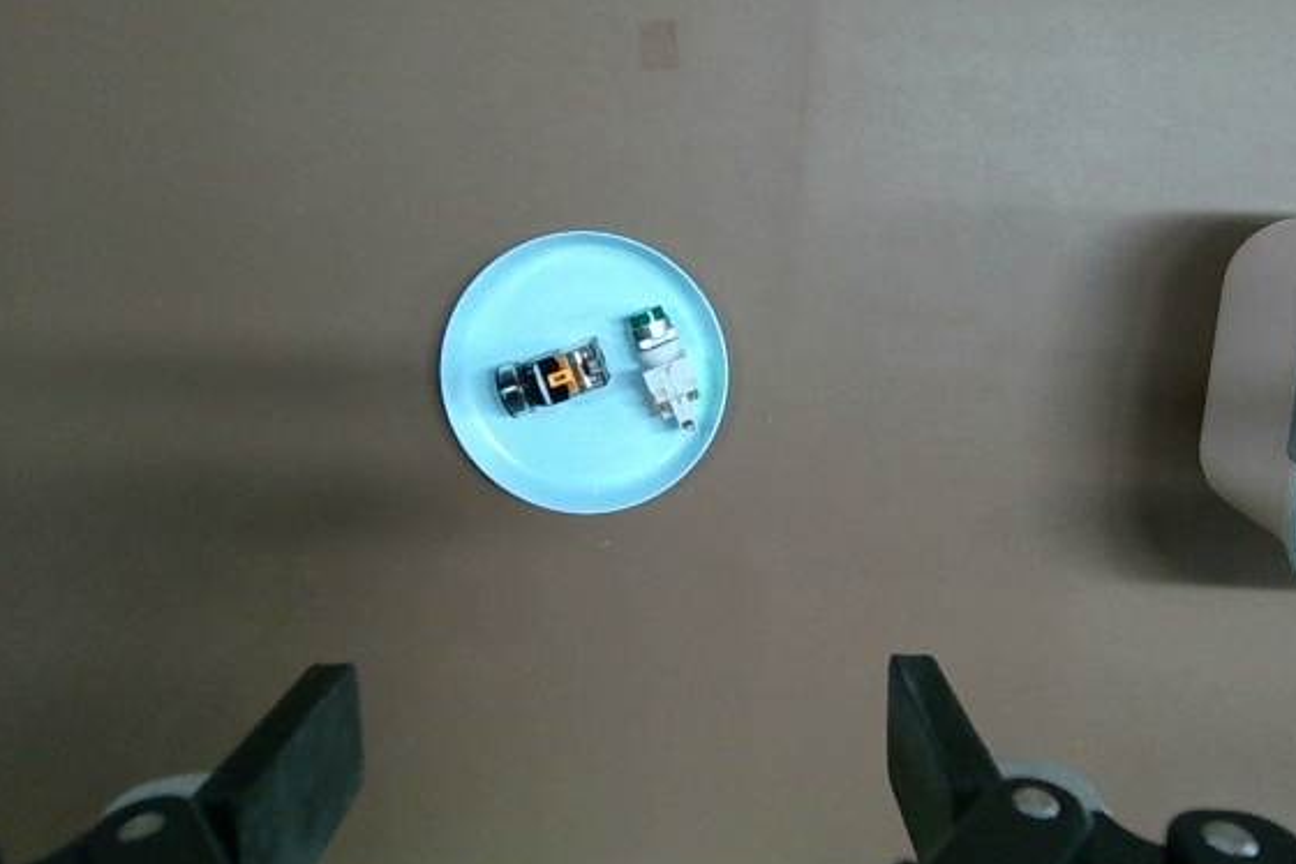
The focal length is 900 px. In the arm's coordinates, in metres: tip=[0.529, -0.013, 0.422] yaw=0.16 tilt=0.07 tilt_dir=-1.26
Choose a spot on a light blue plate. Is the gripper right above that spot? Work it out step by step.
Light blue plate: pixel (590, 456)
Where the gripper would land: (664, 341)
Offset right in the picture: about -0.051 m
Offset up in the picture: about -0.080 m
Picture right, in the arm's axes = (cos(yaw), sin(yaw)) = (cos(0.16), sin(0.16)) = (0.987, 0.159)
Picture up, in the arm's axes = (-sin(yaw), cos(yaw)) = (-0.159, 0.987)
Move = offset right * picture right + offset up * picture up = -0.051 * (0.987, 0.159) + (-0.080) * (-0.159, 0.987) = (-0.038, -0.087) m
New position = tip + move = (0.529, -0.013) + (-0.038, -0.087) = (0.491, -0.100) m
Distance to move = sqrt((-0.038)^2 + (-0.087)^2) = 0.095 m
Lined up (within 0.02 m)? 0.095 >= 0.02, so no
